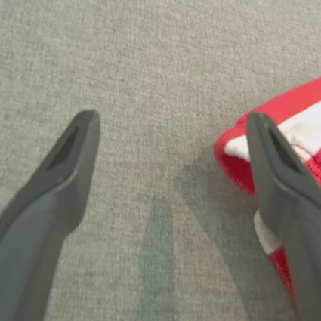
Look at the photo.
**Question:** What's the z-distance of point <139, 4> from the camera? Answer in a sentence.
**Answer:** The depth of point <139, 4> is 0.191m.

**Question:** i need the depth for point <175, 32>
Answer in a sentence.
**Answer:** From the viewpoint of this photo, point <175, 32> is 0.192m away.

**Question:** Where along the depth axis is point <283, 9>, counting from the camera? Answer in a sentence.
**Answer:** The depth of point <283, 9> is 0.253m.

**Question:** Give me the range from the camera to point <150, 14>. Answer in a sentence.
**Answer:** Point <150, 14> is at a depth of 0.191m.

